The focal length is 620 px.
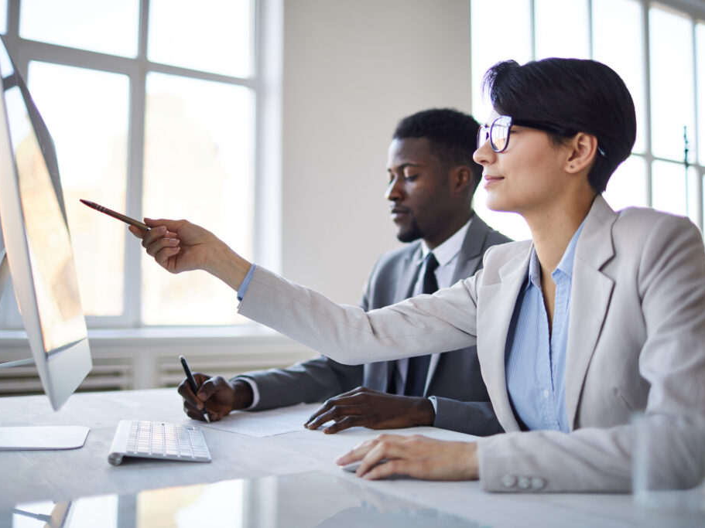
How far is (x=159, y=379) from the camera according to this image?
3415 mm

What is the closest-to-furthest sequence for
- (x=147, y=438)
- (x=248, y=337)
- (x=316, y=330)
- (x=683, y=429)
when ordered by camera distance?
1. (x=683, y=429)
2. (x=147, y=438)
3. (x=316, y=330)
4. (x=248, y=337)

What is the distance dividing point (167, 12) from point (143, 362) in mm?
2209

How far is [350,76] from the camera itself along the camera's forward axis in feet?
13.7

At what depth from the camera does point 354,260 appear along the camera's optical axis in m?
4.12

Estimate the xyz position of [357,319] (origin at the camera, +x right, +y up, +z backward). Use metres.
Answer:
(0.01, -0.13, -1.42)

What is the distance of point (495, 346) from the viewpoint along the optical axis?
1238 millimetres

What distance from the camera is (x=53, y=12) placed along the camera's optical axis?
3.60 metres

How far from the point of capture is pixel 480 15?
508 centimetres

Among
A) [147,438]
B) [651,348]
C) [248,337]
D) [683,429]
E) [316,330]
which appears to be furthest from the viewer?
[248,337]

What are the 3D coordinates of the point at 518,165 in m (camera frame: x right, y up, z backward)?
(0.34, 0.20, -1.25)

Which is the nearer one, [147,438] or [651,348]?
[651,348]

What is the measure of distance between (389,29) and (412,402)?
3.55 m

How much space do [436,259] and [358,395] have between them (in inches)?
35.3

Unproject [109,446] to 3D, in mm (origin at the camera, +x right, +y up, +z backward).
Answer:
(-440, -331, -1128)

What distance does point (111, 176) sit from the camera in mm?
3737

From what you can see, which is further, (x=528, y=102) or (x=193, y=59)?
(x=193, y=59)

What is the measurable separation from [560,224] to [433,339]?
389 mm

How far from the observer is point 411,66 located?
174 inches

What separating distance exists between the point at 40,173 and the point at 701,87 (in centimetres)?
753

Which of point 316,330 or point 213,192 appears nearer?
point 316,330

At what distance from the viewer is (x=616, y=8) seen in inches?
240

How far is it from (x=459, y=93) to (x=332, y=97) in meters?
1.05
